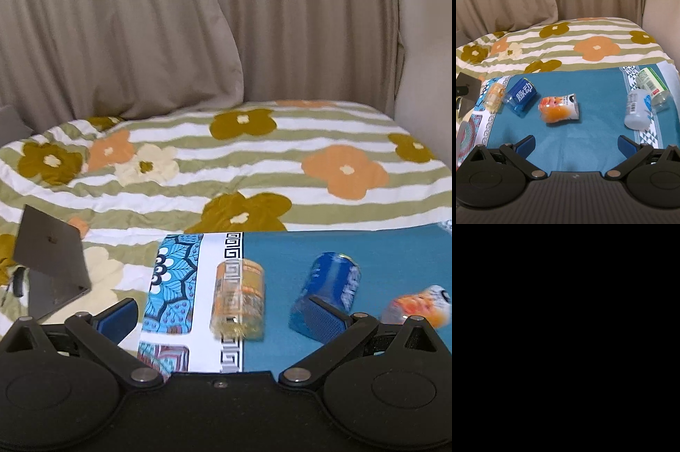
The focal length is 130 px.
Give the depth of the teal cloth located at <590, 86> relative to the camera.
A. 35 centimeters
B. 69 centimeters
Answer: A. 35 centimeters
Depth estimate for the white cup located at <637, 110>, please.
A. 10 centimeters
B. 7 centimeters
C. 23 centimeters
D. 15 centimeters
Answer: C. 23 centimeters
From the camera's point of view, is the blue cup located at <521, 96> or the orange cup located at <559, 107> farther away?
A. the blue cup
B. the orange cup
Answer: A. the blue cup
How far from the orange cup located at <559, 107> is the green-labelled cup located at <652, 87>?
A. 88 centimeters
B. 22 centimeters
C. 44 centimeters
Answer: B. 22 centimeters
